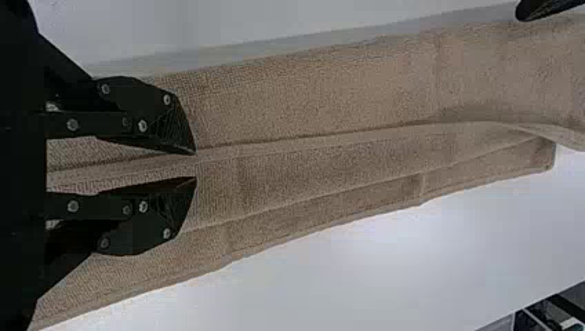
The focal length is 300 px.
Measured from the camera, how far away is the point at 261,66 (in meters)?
0.208

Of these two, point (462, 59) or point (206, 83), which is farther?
point (462, 59)

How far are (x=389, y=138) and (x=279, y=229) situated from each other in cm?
12.3

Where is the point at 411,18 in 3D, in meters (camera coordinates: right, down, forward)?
(0.099, -0.126, 0.257)

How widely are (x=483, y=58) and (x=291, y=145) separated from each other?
19.9cm

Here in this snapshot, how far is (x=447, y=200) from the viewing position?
0.327 m

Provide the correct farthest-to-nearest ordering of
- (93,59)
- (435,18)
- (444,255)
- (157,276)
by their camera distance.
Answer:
(444,255), (435,18), (157,276), (93,59)

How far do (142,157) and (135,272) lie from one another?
3.63 inches

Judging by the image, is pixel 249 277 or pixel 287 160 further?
pixel 249 277

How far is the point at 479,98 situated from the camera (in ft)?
0.931

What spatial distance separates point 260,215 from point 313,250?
7.4cm

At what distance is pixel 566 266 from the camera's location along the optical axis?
1.428 ft

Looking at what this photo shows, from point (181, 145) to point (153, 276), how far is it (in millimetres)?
127

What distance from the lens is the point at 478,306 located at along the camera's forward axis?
0.396 metres

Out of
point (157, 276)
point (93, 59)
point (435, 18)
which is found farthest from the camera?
point (435, 18)

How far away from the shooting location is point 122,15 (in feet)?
0.627

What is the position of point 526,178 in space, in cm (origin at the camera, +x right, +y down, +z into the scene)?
(27.6, 1.7, 35.7)

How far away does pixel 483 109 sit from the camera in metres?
0.288

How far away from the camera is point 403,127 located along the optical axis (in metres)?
0.258

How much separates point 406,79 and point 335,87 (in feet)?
0.216

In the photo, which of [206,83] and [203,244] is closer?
[206,83]

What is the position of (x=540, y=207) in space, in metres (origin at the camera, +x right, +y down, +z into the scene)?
(0.312, 0.056, 0.381)

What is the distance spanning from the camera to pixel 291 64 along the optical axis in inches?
8.45
